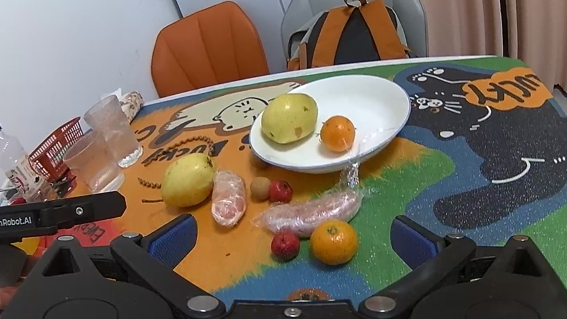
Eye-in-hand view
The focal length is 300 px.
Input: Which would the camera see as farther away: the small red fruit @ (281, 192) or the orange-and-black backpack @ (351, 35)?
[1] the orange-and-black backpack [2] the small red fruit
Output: 1
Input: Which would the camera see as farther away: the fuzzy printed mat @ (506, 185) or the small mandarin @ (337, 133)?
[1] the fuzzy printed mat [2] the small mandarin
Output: 2
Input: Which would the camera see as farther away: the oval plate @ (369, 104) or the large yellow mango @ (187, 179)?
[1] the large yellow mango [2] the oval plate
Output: 2
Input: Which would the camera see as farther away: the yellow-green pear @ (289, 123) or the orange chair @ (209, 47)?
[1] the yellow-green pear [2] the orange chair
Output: 2
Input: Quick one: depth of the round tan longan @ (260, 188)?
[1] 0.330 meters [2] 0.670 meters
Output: 1
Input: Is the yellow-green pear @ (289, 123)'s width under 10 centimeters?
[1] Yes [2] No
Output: 1
